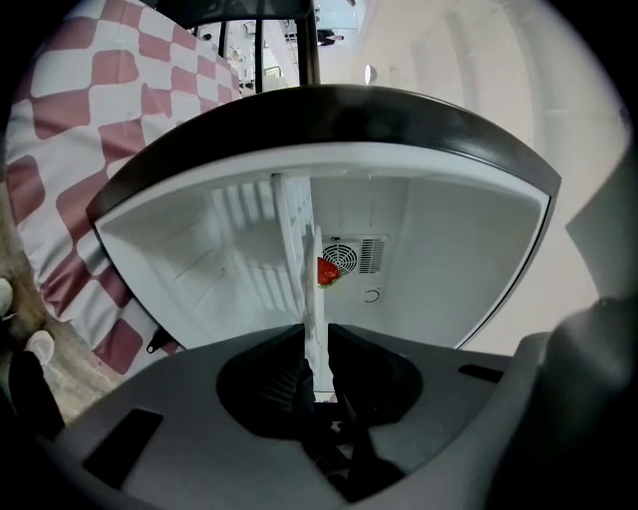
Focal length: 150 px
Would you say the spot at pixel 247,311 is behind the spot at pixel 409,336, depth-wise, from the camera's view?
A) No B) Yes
B
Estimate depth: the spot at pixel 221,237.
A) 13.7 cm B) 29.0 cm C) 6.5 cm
B
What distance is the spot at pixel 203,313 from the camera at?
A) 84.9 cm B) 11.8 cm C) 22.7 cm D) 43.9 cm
C
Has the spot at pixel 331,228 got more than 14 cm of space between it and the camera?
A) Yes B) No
A
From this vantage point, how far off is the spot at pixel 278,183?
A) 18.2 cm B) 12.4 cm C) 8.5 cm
C
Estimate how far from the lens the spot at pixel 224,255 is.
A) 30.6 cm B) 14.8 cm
A
